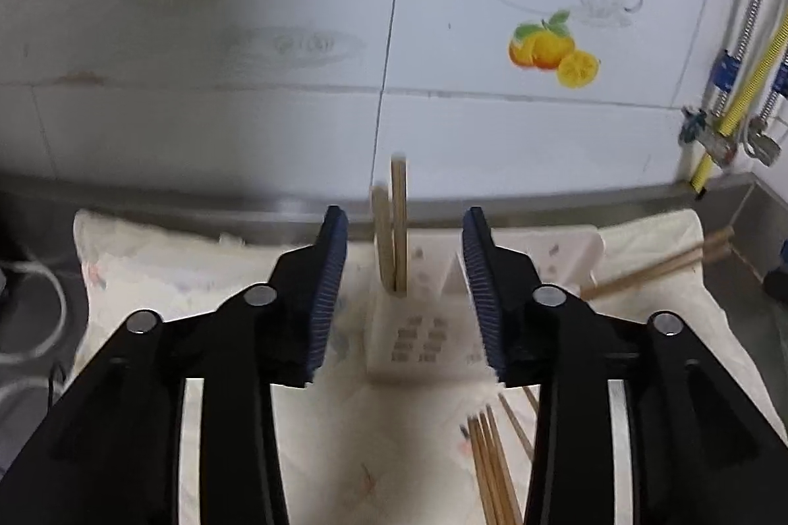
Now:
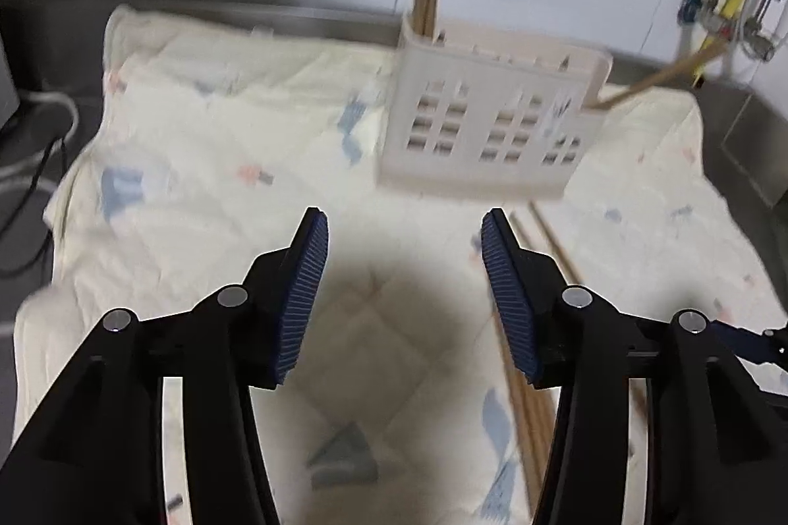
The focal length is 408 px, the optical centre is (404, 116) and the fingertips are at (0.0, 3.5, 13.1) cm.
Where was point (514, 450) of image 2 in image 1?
out of view
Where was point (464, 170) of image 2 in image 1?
[451, 369]
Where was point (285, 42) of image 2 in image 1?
[255, 250]
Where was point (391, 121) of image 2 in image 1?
[371, 342]
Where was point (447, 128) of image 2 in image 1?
[430, 342]
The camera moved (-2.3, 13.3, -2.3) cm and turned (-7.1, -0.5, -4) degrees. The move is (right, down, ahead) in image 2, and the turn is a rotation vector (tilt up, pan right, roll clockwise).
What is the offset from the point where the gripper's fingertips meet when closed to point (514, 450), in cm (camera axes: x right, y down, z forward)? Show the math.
In image 1: out of view, so can't triangulate
Depth ~ 18.1 cm
Right of the camera ~ 6.8 cm
Down from the camera ~ 20.7 cm
Offset = (right, down, depth) - fingertips = (6.8, 20.7, 18.1) - (0.0, 3.5, 13.1) = (6.8, 17.2, 5.0) cm
Is that point where the fingertips would close? no
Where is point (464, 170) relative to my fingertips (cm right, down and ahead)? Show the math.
In image 1: (451, 369)
Lens distortion: too large to triangulate
Depth ~ 34.3 cm
Right of the camera ~ 5.2 cm
Down from the camera ~ 4.6 cm
Offset = (right, down, depth) - fingertips = (5.2, 4.6, 34.3) - (0.0, 3.5, 13.1) = (5.2, 1.1, 21.2) cm
Is that point where the fingertips would close? no
